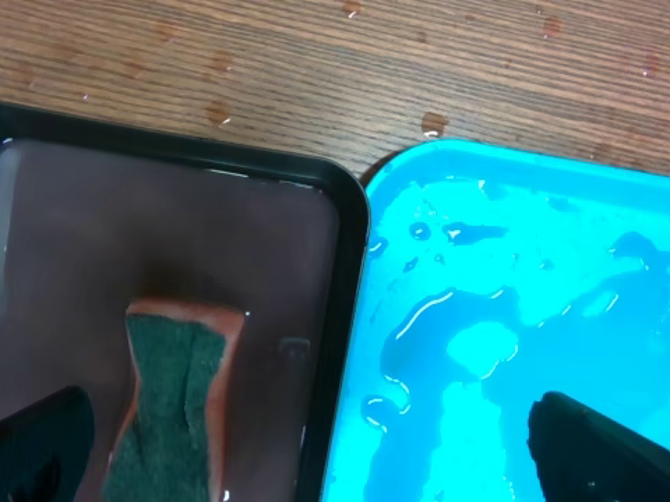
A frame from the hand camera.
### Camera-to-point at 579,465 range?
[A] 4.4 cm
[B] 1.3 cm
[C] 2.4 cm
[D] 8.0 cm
D

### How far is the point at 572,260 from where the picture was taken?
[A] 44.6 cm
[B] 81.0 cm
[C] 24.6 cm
C

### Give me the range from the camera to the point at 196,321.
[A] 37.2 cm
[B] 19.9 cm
B

